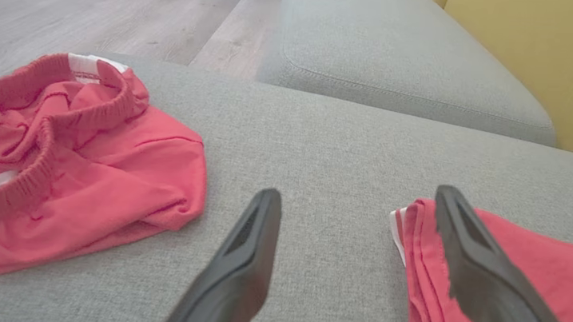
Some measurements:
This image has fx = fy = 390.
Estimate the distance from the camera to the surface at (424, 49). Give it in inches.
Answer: I'd say 29.0 in.
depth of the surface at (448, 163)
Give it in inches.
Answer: Estimated at 14.2 in.
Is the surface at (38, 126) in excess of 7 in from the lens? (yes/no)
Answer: yes
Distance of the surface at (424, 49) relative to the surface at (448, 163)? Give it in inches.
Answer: Looks like 17.8 in.
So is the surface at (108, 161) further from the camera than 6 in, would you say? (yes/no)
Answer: yes
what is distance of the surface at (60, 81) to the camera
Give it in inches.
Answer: 11.6 in, roughly.
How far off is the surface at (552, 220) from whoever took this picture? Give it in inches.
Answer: Approximately 12.1 in.
